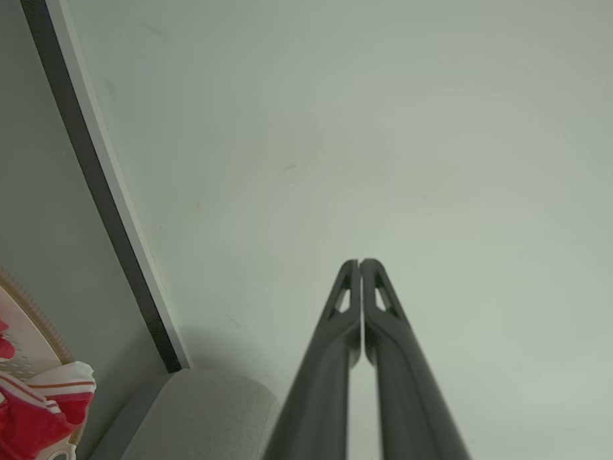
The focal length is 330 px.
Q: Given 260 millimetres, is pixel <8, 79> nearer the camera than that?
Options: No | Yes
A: No
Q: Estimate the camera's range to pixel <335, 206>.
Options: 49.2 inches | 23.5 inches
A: 23.5 inches
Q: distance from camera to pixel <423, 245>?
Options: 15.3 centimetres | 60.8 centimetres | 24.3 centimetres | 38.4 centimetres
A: 60.8 centimetres
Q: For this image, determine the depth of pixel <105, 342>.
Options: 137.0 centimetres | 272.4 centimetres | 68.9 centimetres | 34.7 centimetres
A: 68.9 centimetres
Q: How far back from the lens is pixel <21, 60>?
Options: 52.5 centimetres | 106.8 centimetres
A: 52.5 centimetres
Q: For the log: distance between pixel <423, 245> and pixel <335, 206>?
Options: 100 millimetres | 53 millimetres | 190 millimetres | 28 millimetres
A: 190 millimetres
